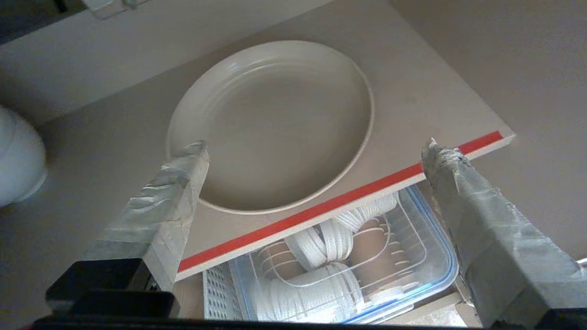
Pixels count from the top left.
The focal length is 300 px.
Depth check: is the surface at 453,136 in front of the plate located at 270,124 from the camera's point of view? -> yes
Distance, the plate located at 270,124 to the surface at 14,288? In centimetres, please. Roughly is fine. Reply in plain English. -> The surface at 14,288 lies at a distance from the plate located at 270,124 of about 29 cm.
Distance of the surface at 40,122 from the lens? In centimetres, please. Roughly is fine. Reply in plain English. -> Along the camera's viewing axis, the surface at 40,122 is 38 cm out.
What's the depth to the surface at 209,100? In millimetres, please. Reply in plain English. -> In this image, the depth of the surface at 209,100 is roughly 327 mm.
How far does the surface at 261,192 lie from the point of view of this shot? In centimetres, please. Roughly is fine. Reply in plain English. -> The z-distance from the camera to the surface at 261,192 is 26 cm.
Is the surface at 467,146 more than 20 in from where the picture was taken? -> no
